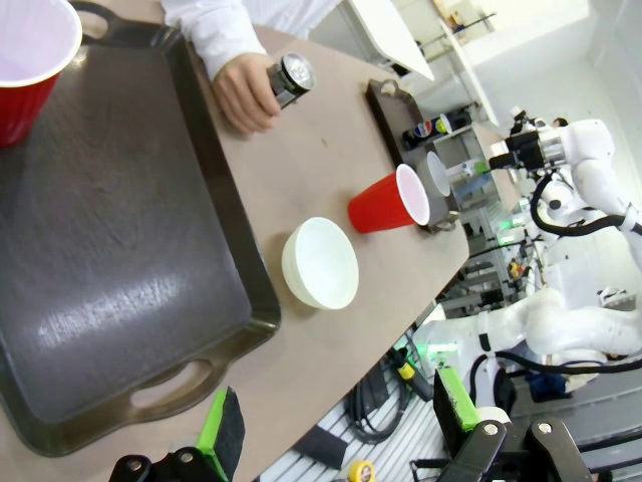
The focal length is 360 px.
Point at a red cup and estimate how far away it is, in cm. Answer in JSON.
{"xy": [393, 203], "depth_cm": 52.3}
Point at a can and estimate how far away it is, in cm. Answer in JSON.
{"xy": [291, 75], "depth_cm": 37.0}
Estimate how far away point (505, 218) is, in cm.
244.6
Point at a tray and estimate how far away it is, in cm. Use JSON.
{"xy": [134, 278], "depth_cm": 29.0}
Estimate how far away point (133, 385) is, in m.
0.26
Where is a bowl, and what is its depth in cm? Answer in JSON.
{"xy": [319, 265], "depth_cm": 42.9}
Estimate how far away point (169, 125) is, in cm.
35.8
